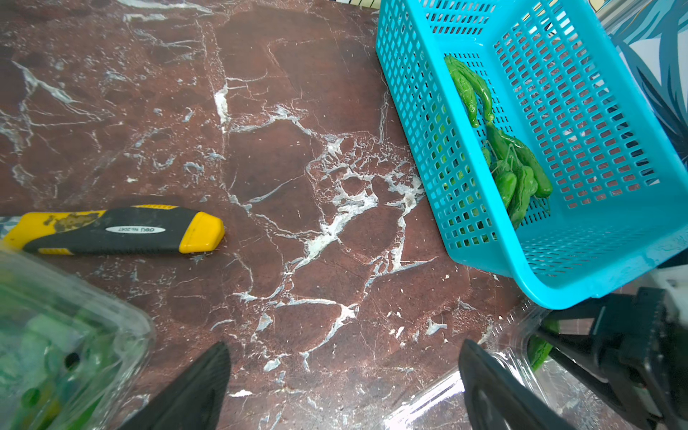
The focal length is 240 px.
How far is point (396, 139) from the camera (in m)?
0.292
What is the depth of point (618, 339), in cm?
18.3
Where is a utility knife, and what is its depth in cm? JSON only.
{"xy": [119, 230], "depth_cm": 17.7}
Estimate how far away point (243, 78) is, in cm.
26.0
